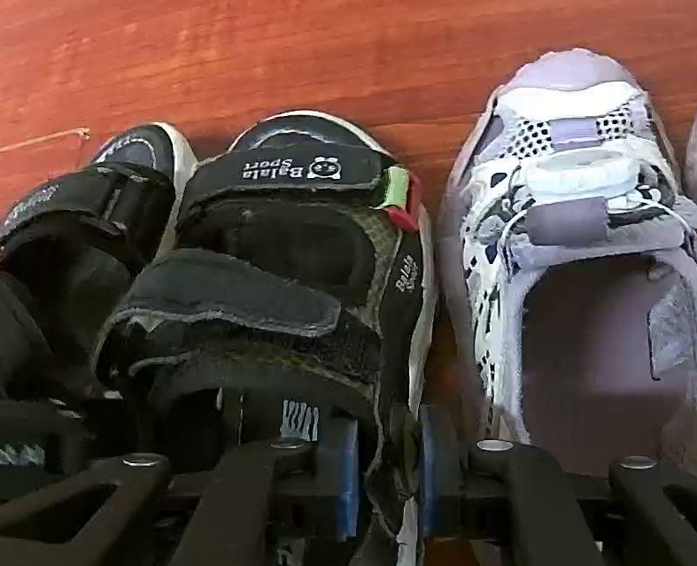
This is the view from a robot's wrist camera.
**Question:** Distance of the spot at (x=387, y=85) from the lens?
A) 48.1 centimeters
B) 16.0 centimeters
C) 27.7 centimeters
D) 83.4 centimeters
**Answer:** C

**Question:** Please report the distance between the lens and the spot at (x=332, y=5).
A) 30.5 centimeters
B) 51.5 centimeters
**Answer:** A

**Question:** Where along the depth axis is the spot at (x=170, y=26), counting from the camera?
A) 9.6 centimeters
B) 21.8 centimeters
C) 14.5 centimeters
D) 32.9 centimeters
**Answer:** D

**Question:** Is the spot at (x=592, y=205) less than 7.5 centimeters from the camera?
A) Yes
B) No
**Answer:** B

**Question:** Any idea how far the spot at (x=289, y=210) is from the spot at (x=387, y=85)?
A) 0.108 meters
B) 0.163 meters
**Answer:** A

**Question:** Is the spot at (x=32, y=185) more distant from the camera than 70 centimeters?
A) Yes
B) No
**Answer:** B

